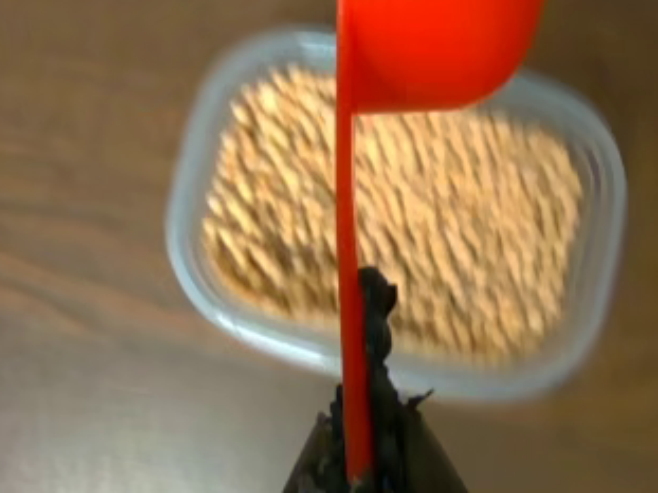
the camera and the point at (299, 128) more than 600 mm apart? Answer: nope
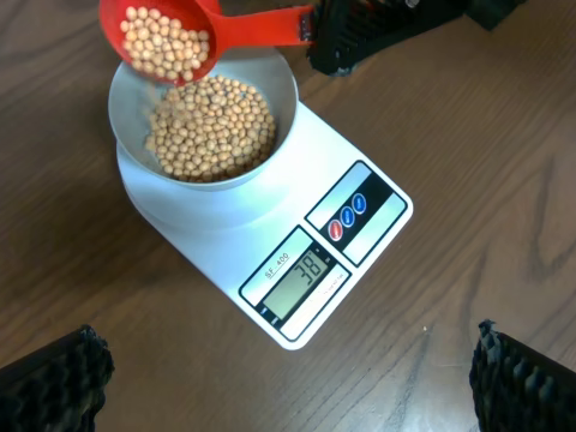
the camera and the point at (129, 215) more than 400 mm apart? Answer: nope
